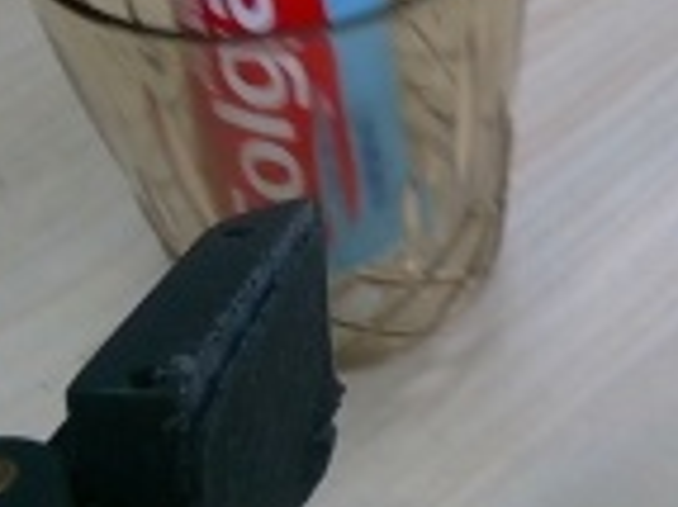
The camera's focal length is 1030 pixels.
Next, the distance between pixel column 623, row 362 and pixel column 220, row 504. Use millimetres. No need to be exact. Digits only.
154
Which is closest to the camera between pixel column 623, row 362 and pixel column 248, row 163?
pixel column 248, row 163
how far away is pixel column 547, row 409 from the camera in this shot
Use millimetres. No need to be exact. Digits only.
209
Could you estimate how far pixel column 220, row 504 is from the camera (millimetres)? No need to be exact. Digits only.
74
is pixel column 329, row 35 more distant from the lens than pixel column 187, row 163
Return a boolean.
false
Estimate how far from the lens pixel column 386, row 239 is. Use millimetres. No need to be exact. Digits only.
182
